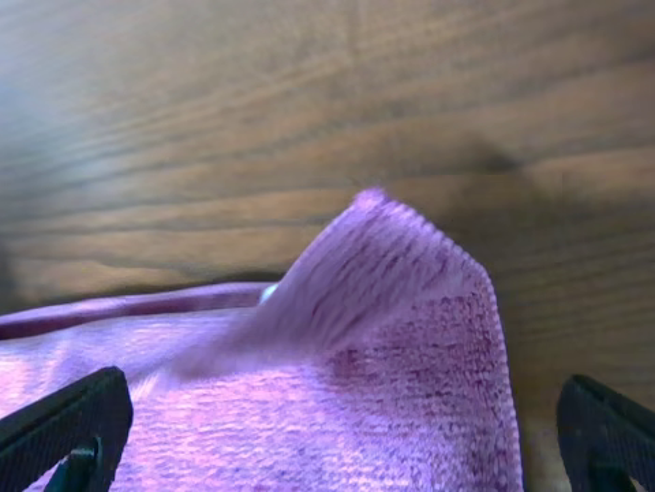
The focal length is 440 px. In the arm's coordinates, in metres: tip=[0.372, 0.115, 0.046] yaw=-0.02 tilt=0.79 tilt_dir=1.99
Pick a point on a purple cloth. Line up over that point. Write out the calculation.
Purple cloth: at (385, 416)
Where the gripper would land: (396, 395)
Error right in the picture ≈ -0.004 m
Error up in the picture ≈ -0.006 m
Picture right, in the arm's axes = (cos(yaw), sin(yaw)) = (cos(-0.02), sin(-0.02)) = (1.000, -0.020)
Picture up, in the arm's axes = (-sin(yaw), cos(yaw)) = (0.020, 1.000)
Move = error right × picture right + error up × picture up = -0.004 × (1.000, -0.020) + (-0.006) × (0.020, 1.000) = (-0.004, -0.006) m
New position = tip + move = (0.372, 0.115) + (-0.004, -0.006) = (0.368, 0.109) m
Distance to move = √((-0.004)² + (-0.006)²) = 0.007 m
Lined up already (within 0.02 m)? 0.007 < 0.02, so yes
